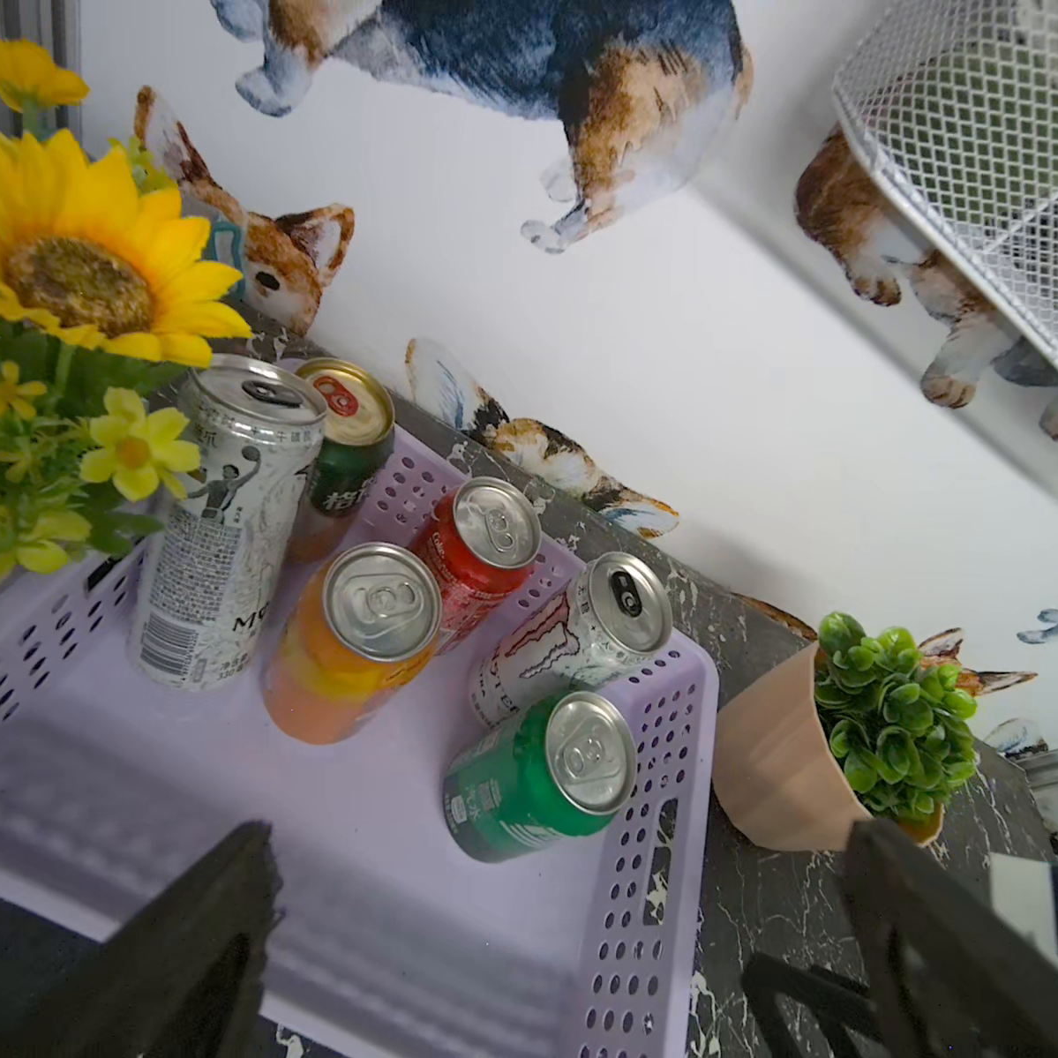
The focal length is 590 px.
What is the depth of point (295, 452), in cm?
25.3
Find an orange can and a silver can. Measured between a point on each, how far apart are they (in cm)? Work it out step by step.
Orange can: at (361, 630), depth ≈ 26.2 cm
Silver can: at (255, 413), depth ≈ 24.1 cm
Offset across the image ≈ 9.3 cm
Depth offset = 26.2 - 24.1 = 2.1 cm
Total distance = √(offset across the image² + depth offset²) = √(9.3² + 2.1²) = 9.5 cm
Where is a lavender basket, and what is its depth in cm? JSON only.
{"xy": [67, 799], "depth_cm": 26.6}
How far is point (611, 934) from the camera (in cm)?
34.5
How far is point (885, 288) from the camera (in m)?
0.405
